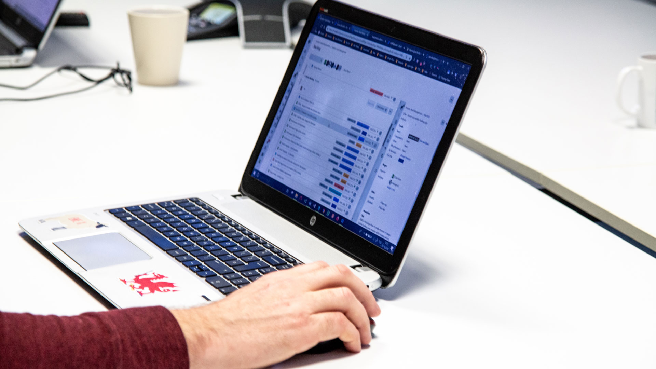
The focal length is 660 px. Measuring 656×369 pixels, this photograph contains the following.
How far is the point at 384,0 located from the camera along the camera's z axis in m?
2.56

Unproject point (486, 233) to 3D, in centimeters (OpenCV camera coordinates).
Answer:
(22, 7, 93)

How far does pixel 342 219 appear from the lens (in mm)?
815

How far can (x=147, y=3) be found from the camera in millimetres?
2369

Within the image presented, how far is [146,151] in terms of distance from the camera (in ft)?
3.79

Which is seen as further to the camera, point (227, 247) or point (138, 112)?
point (138, 112)

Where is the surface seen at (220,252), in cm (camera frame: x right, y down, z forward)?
(-13, 8, 77)

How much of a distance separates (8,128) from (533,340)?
987 mm

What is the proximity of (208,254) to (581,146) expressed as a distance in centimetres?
79

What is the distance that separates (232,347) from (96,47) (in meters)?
1.40

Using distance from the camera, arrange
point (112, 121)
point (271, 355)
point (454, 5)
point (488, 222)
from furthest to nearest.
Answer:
point (454, 5) → point (112, 121) → point (488, 222) → point (271, 355)

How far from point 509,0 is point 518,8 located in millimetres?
186

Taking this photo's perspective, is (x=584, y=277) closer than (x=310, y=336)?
No

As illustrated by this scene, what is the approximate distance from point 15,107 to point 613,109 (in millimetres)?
1266

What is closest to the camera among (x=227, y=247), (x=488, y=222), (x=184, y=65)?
(x=227, y=247)

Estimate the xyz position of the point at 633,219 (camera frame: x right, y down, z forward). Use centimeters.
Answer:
(44, 5, 95)

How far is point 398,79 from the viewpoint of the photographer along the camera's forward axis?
0.80 meters

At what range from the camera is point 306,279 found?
67 centimetres

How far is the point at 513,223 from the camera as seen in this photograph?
96cm

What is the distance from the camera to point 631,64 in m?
1.80

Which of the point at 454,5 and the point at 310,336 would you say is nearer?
the point at 310,336

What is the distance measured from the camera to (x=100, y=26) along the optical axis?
2006mm

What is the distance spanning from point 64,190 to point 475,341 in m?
0.65
